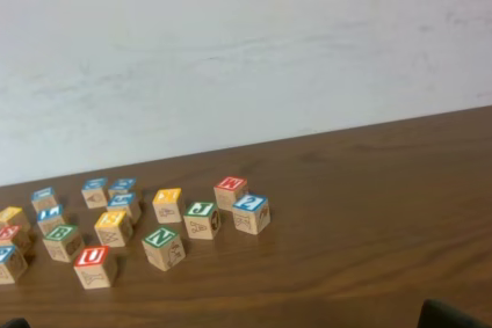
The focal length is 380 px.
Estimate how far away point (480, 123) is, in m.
0.533
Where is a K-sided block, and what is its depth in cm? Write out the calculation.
Pixel: (96, 262)
Opposite edges: (93, 246), (97, 288)
Size in the image = √((97 − 93)² + (288 − 246)²) = 42 px
Real size ≈ 4.2 cm
Distance from the camera = focal length × real size ÷ size in the image = 380 × 4.2 ÷ 42 = 38.0 cm
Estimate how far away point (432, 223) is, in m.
0.369
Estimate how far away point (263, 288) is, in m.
0.337
